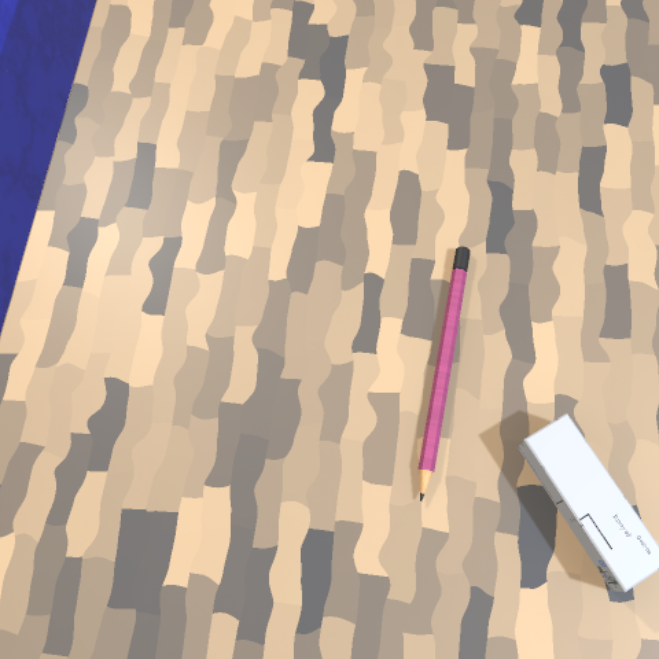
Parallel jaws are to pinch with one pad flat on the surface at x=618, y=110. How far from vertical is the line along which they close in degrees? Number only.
0
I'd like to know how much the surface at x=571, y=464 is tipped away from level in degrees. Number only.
0
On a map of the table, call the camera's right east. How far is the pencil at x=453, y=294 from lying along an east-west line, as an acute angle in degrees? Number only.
78
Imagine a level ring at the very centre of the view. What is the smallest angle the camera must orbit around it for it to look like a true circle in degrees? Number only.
21
